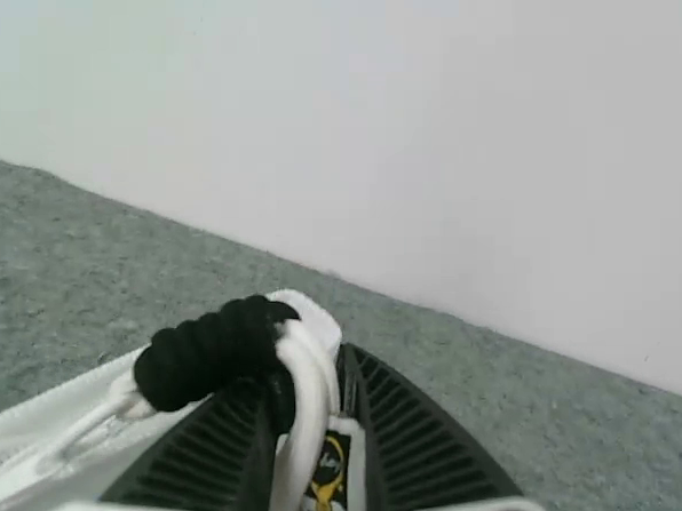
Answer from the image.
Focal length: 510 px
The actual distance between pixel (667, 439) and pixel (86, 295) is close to 53cm.
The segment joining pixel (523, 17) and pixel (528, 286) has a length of 24cm.
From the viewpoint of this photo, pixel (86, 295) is 43cm away.
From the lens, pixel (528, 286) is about 50cm away.
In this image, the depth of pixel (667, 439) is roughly 47cm.
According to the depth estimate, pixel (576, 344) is 52cm from the camera.
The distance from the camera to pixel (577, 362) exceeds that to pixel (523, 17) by 16cm.
